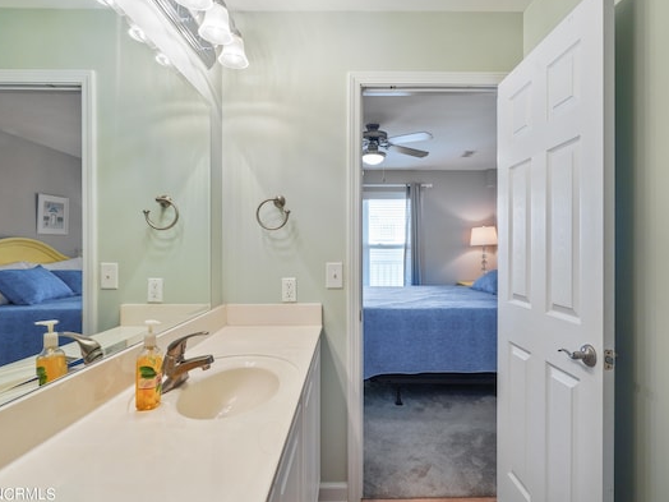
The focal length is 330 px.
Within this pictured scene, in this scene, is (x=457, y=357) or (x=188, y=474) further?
(x=457, y=357)

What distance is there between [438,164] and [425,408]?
348 centimetres

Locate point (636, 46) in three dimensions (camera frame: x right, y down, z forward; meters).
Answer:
(0.91, -0.62, 0.95)

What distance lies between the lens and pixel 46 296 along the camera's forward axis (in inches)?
31.6

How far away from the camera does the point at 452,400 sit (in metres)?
2.65

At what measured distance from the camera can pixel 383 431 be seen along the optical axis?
2.25 m

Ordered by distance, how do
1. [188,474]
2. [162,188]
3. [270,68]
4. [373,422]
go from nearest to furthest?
[188,474] → [162,188] → [270,68] → [373,422]

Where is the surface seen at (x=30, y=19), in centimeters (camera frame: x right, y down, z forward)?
(-68, -52, 77)

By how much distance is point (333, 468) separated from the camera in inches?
64.0

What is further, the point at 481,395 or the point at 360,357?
the point at 481,395

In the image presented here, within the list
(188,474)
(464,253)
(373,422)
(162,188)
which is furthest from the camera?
(464,253)

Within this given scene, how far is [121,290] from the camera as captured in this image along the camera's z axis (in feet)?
3.58

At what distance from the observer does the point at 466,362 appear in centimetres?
254

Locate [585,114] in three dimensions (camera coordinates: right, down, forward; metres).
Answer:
(0.77, -0.42, 0.98)

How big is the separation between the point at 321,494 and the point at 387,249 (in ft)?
13.0

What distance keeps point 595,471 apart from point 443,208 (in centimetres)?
456

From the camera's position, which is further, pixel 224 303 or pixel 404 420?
pixel 404 420

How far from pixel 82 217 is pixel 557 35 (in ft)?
5.22

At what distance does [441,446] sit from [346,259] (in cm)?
140

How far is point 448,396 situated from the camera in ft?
8.91

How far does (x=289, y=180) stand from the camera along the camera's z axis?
1.64 meters

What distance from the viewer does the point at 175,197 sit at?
4.53ft

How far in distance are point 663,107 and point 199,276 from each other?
1.70 metres
